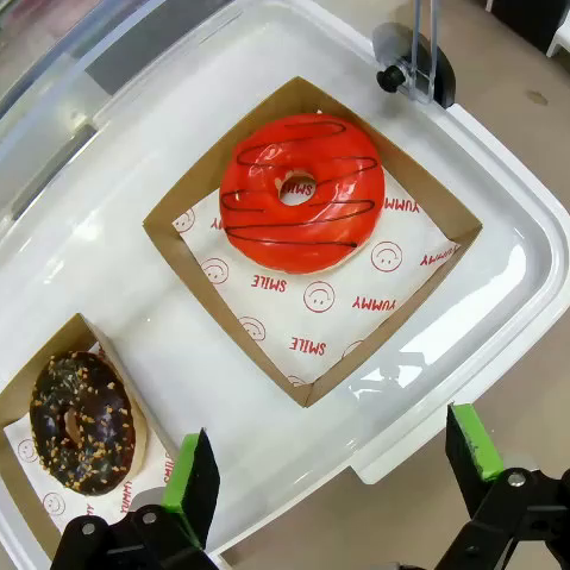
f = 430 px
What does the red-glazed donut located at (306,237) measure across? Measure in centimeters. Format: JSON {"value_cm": 8.9}
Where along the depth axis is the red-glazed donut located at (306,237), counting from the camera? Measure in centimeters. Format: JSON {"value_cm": 21.6}
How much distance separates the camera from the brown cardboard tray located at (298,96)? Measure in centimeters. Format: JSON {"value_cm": 24.0}
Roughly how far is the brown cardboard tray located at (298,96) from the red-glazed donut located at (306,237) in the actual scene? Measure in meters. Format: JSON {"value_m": 0.092}
